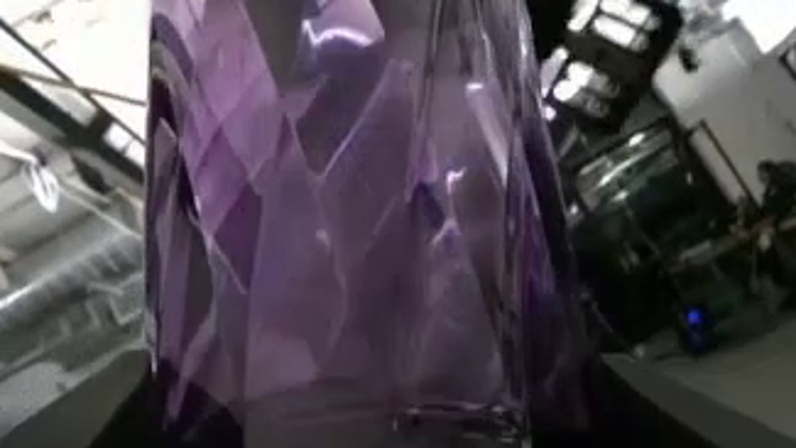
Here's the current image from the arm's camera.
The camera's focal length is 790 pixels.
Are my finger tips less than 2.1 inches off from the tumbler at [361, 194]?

Yes

